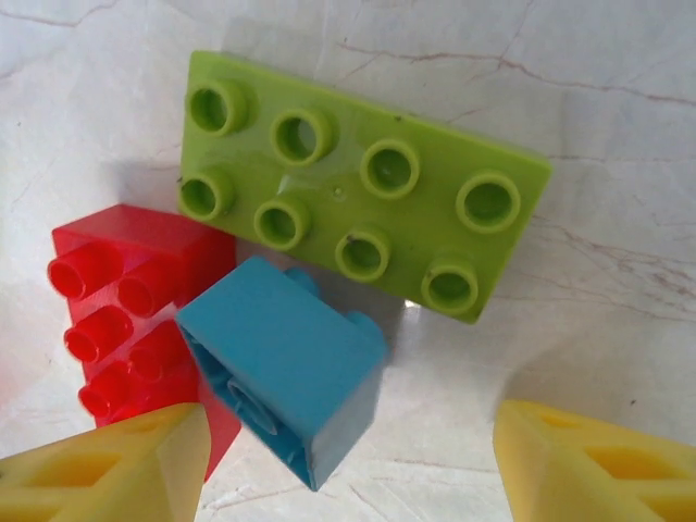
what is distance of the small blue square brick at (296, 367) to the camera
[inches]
3 in
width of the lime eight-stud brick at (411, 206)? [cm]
3 cm
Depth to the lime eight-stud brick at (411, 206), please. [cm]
7 cm
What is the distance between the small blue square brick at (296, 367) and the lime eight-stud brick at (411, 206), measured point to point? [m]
0.03 m
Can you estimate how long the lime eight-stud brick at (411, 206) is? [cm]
6 cm
